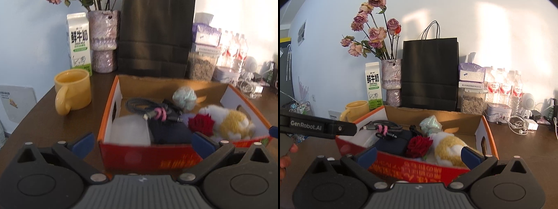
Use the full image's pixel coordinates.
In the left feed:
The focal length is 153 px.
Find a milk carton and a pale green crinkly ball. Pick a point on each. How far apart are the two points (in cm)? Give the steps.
Milk carton: pixel (79, 43), depth ≈ 46.3 cm
Pale green crinkly ball: pixel (185, 97), depth ≈ 35.6 cm
Gap across the image ≈ 36.6 cm
Depth gap = 46.3 − 35.6 = 10.7 cm
Total distance = √(gap across the image² + depth gap²) = √(36.6² + 10.7²) = 38.1 cm
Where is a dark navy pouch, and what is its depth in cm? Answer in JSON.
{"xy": [171, 133], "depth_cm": 25.0}
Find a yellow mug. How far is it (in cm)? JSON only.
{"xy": [74, 91], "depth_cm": 33.2}
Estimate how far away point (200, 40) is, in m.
0.480
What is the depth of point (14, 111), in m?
0.833
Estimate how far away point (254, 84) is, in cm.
54.7
